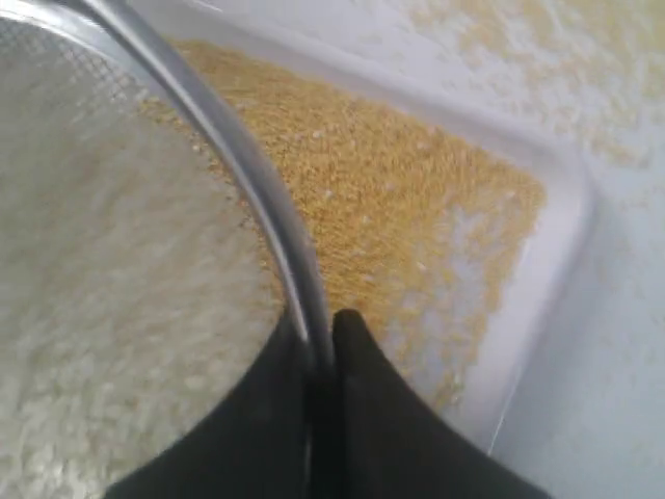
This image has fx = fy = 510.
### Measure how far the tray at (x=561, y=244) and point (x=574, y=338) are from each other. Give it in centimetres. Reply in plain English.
Going straight from the tray at (x=561, y=244) to point (x=574, y=338) covers 3.8 cm.

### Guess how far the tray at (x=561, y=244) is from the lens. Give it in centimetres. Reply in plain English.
The tray at (x=561, y=244) is at a depth of 19.9 cm.

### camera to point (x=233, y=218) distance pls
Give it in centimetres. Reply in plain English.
Point (x=233, y=218) sits 13.5 cm from the camera.

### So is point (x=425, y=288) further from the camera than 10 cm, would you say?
yes

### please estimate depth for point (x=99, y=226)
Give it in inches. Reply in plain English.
Point (x=99, y=226) lies at roughly 5.2 in from the camera.

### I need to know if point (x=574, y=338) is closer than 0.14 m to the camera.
no

